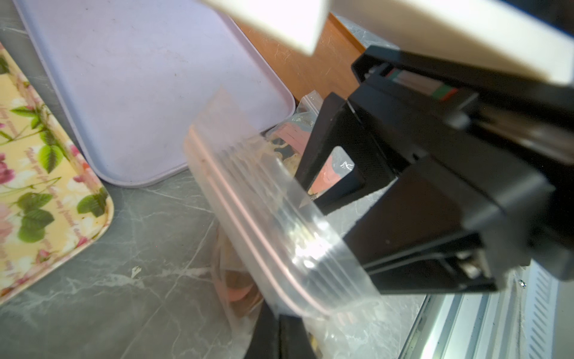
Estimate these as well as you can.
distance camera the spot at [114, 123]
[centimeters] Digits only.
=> 19.1
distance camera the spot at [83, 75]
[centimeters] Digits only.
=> 20.3
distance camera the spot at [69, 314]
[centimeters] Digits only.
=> 13.2
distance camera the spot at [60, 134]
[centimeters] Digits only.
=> 16.4
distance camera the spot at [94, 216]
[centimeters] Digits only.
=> 15.6
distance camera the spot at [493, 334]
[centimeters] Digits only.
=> 21.9
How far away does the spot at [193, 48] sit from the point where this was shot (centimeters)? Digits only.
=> 26.5
